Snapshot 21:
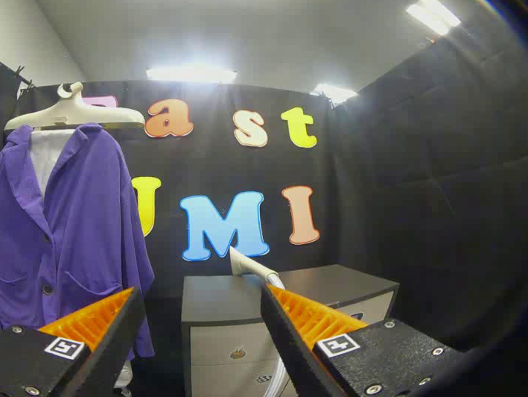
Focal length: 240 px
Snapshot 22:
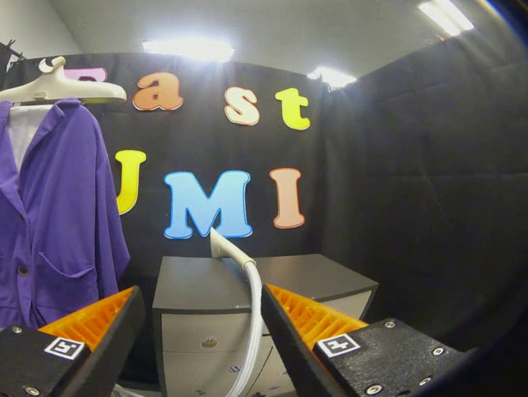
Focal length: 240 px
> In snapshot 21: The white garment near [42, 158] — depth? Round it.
Somewhere near 14 in.
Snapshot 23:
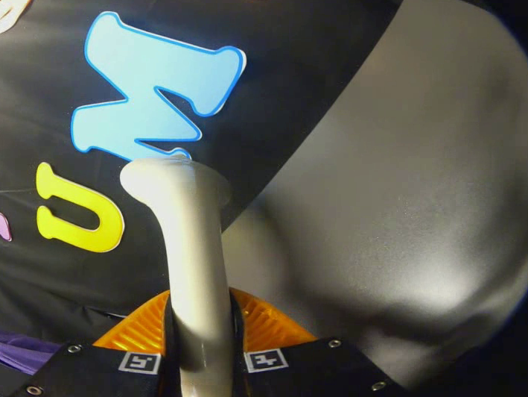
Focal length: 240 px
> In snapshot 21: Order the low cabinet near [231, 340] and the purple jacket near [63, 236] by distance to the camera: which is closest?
Closer: the purple jacket
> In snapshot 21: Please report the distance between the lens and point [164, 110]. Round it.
About 40 in from the camera.
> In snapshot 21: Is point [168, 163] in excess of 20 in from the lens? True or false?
true
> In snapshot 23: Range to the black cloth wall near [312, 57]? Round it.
It's 15 in away.
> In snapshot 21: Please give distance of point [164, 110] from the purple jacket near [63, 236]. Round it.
Best guess: 35 in.
